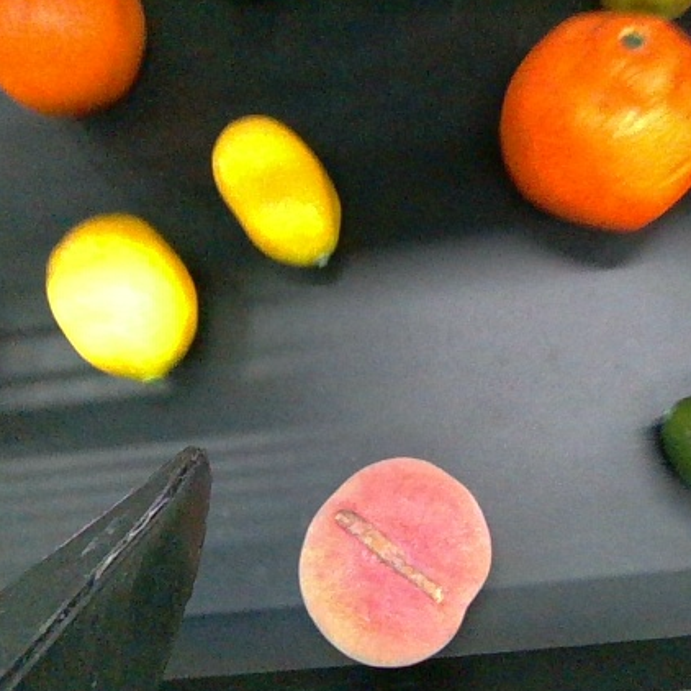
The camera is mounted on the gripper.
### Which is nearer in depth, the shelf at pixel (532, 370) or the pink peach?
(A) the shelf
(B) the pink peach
(B) the pink peach

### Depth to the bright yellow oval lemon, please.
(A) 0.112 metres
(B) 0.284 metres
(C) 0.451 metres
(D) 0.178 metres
(B) 0.284 metres

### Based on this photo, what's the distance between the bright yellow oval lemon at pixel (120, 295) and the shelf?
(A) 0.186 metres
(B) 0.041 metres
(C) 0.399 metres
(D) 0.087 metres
(A) 0.186 metres

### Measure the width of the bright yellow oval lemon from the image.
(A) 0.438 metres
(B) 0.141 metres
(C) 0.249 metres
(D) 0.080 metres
(D) 0.080 metres

